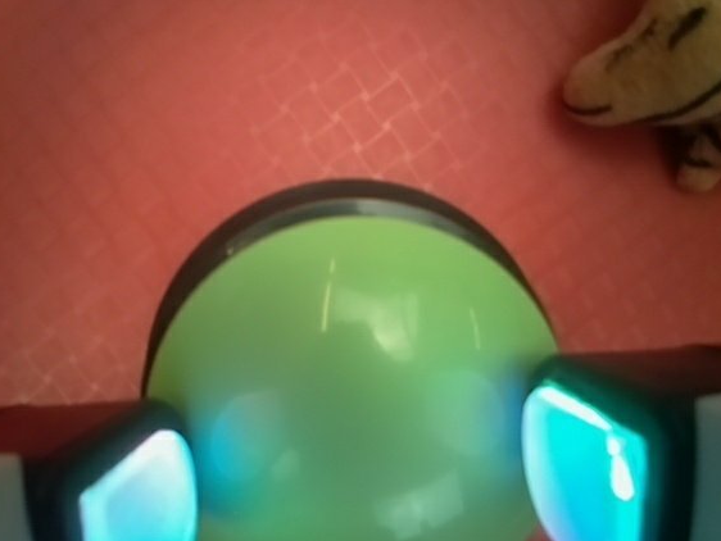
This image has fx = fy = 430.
If you measured from the camera, would the spot at column 295, row 455 or the spot at column 114, row 9 be closer?
spot at column 295, row 455
the spot at column 359, row 404 or the spot at column 710, row 214 nearer to camera
spot at column 359, row 404
Between the spot at column 566, row 245 and the spot at column 494, row 521, which is at greater depth?
spot at column 566, row 245
